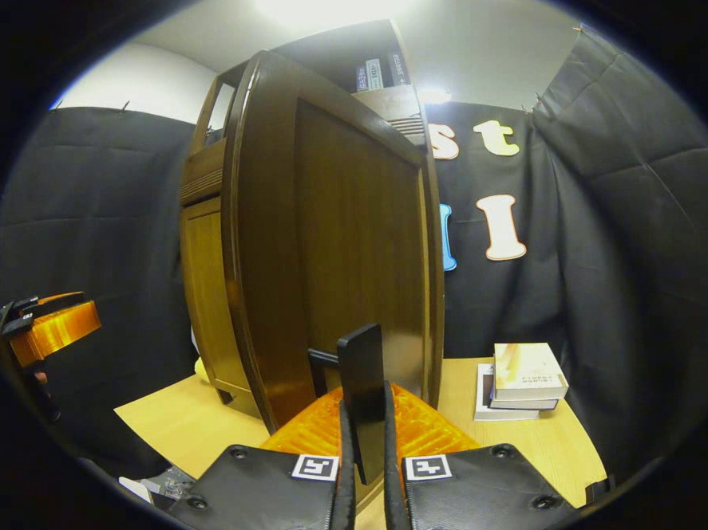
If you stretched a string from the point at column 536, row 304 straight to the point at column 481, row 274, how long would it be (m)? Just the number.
0.286
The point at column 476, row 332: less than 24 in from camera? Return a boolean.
False
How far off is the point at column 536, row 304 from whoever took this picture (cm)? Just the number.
85.2
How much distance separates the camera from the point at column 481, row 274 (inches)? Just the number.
37.5
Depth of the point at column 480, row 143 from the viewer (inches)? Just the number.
39.3
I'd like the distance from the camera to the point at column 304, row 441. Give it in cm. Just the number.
7.6
